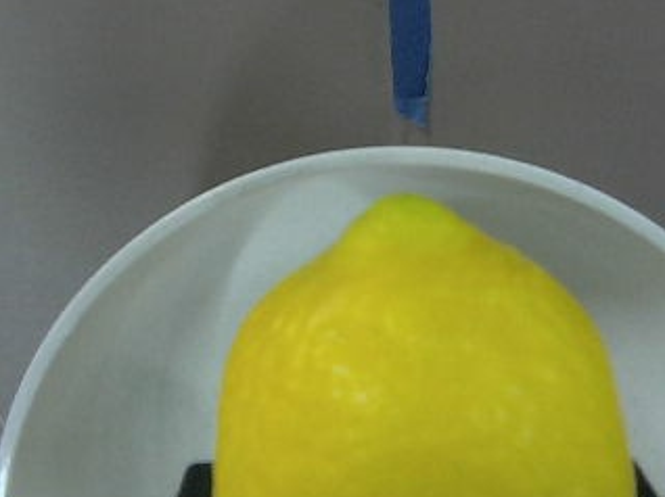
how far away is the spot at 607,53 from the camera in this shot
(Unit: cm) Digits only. 23.0
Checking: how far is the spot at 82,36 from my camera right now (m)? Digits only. 0.236
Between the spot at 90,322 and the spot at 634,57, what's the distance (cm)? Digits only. 14.0
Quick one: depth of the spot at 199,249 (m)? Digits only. 0.199
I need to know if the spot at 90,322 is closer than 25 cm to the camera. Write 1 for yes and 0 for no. 1
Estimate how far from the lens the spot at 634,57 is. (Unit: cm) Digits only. 22.9
